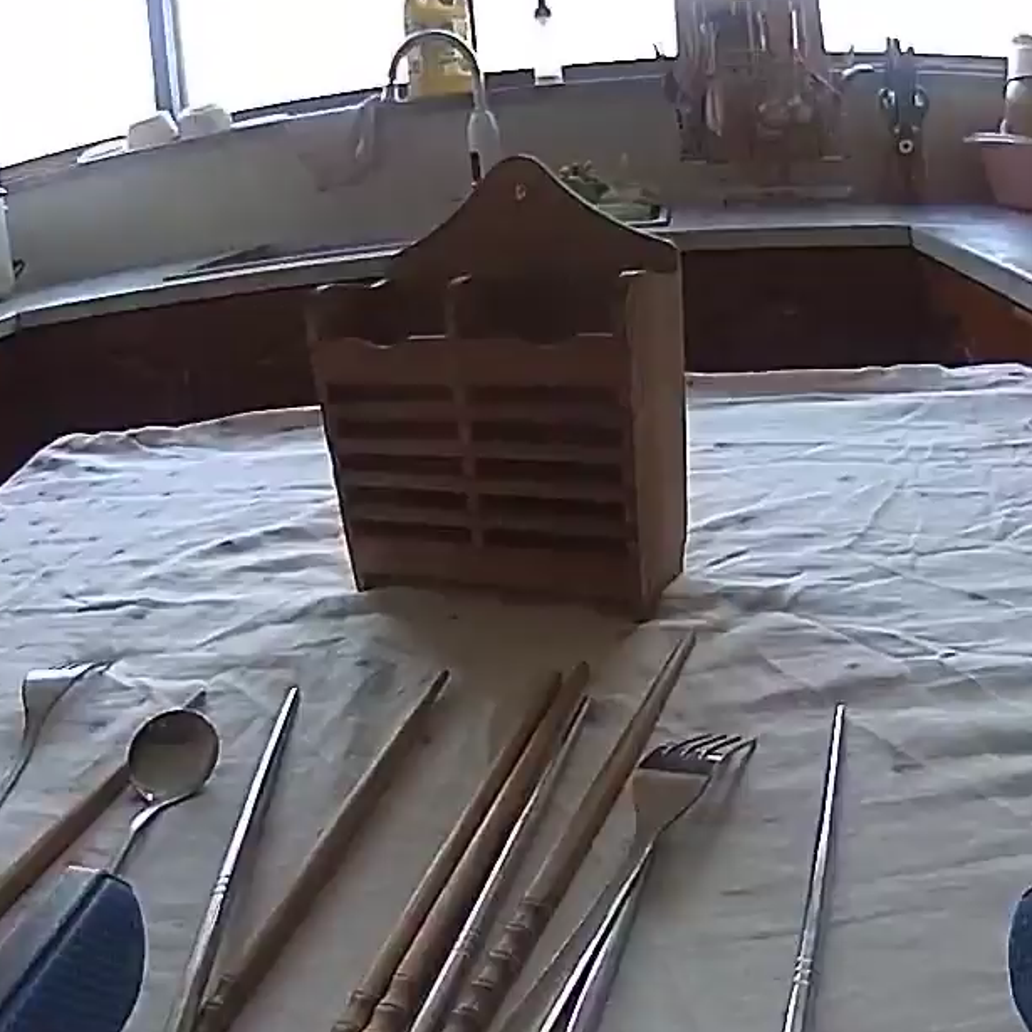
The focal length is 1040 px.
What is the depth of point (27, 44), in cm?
200.7
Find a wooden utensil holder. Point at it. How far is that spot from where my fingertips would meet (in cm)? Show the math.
Where the fingertips would meet: pixel (582, 862), depth ≈ 12.9 cm
Wooden utensil holder: pixel (500, 390), depth ≈ 40.4 cm
Ahead = object depth - fingertip depth = 40.4 - 12.9 = 27.5 cm
Right of the fingertips ≈ -3.0 cm
Down from the fingertips ≈ -11.0 cm
Total distance = √(ahead² + right² + down²) = √(27.5² + (-3.0)² + (-11.0)²) = 29.8 cm
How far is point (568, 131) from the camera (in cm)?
182.9
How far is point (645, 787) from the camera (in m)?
0.299
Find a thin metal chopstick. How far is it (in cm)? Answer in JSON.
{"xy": [818, 890], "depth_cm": 26.2}
